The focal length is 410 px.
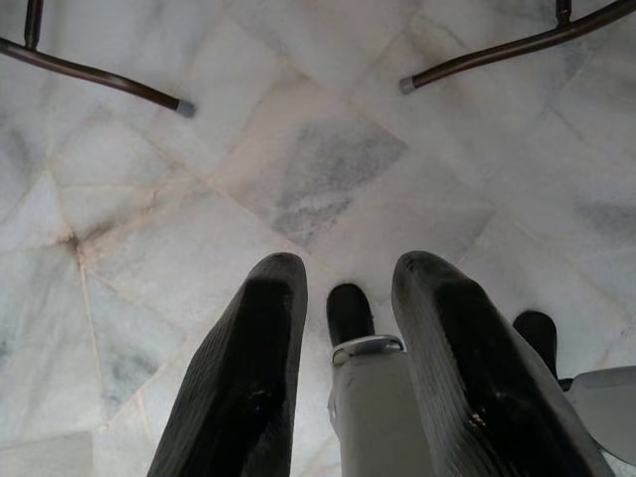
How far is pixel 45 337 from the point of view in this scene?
69.4cm

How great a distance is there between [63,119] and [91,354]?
1.394 feet

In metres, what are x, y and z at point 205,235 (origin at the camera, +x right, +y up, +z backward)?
(-0.201, 0.005, -0.696)

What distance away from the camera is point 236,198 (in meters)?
0.70

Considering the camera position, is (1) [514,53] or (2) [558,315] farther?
(2) [558,315]

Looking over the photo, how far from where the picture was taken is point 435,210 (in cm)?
68.1

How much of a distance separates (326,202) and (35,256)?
524 mm

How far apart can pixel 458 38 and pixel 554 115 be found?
8.40 inches

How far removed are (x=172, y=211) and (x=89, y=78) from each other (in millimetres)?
238

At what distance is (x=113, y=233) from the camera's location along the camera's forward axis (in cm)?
70.5

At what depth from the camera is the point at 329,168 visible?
695 mm

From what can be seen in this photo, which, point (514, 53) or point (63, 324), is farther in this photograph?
point (63, 324)

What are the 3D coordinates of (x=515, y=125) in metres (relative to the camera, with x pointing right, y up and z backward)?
(0.332, 0.193, -0.689)

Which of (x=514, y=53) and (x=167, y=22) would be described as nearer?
(x=514, y=53)

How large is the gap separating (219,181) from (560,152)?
0.59 m

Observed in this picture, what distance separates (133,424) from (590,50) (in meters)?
1.01

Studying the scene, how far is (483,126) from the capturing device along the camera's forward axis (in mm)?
691

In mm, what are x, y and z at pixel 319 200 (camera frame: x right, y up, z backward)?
(-4, 65, -691)

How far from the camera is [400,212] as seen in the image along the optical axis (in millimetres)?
683

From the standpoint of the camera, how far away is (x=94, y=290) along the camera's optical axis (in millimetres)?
697

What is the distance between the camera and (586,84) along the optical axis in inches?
27.23
